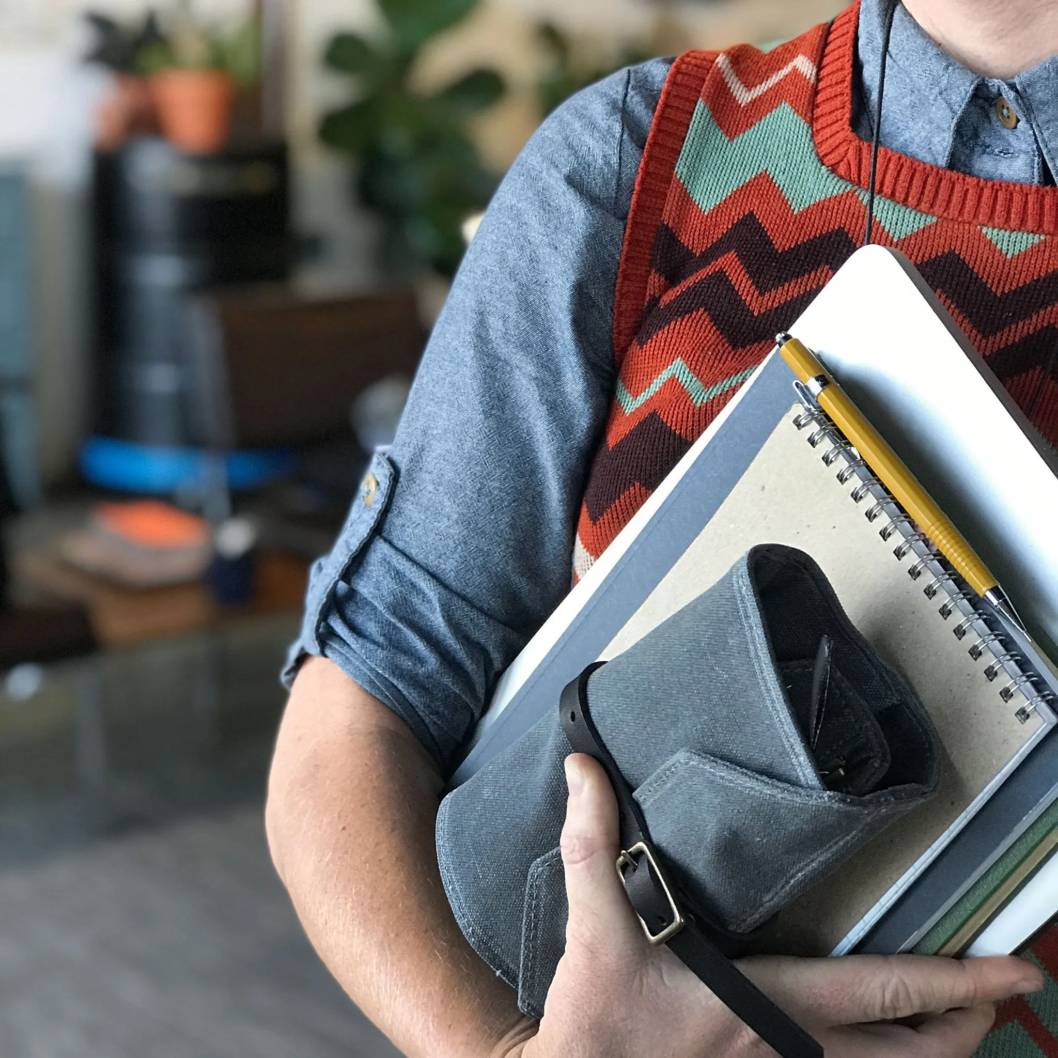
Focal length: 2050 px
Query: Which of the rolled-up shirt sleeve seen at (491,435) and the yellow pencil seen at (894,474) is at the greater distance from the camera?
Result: rolled-up shirt sleeve
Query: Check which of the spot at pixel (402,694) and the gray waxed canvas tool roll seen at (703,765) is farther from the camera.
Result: spot at pixel (402,694)
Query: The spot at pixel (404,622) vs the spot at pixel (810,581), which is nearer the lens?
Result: spot at pixel (810,581)
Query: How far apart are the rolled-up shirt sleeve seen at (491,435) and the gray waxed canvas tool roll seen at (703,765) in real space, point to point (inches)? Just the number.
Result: 7.7
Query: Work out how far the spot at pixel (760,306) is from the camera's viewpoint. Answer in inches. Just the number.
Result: 32.6
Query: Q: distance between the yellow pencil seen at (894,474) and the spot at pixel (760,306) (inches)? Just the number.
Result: 4.7
